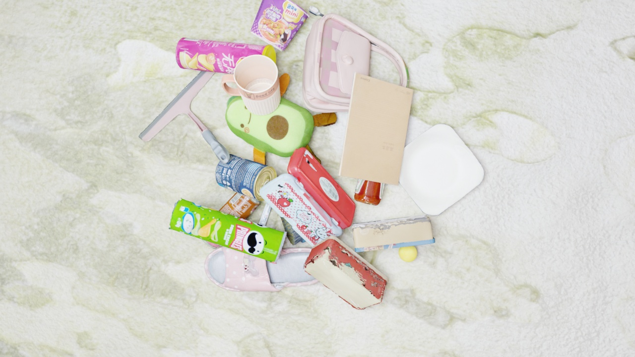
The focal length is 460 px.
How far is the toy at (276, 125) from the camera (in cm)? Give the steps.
Endpoints: (225, 113), (336, 121)
True span ≈ 24.2 cm
Apparent span = √((336 - 225)² + (121 - 113)²) = 111 px
Distance from the camera = focal length × true span / apparent span = 460 × 24.2 / 111 = 100.3 cm
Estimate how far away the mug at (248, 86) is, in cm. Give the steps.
Endpoints: (254, 54), (254, 114)
True span ≈ 12.0 cm
Apparent span = 114 - 54 = 60 px
Distance from the camera = focal length × true span / apparent span = 460 × 12.0 / 60 = 92.0 cm
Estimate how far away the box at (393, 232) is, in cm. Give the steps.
Endpoints: (353, 237), (431, 228)
True span ≈ 16.9 cm
Apparent span = √((431 - 353)² + (237 - 228)²) = 79 px
Distance from the camera = focal length × true span / apparent span = 460 × 16.9 / 79 = 98.4 cm
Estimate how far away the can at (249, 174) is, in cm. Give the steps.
Endpoints: (219, 161), (268, 181)
True span ≈ 11.3 cm
Apparent span = √((268 - 219)² + (181 - 161)²) = 53 px
Distance from the camera = focal length × true span / apparent span = 460 × 11.3 / 53 = 98.1 cm
